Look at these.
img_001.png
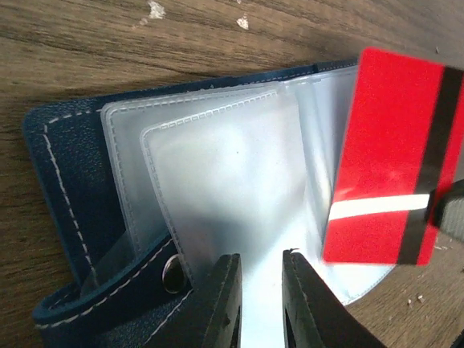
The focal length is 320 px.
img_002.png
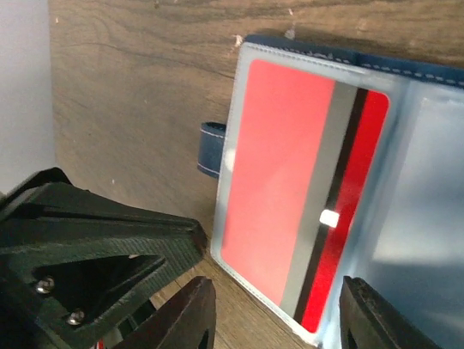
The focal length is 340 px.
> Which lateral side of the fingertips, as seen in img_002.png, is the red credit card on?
right
